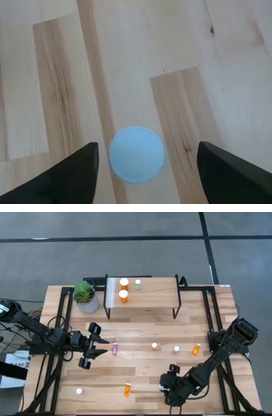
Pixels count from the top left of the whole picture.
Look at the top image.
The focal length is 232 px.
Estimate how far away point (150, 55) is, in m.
0.181
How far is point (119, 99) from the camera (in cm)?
17.9
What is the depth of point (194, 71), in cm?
17.4
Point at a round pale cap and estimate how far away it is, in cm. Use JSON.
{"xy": [137, 154], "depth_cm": 10.8}
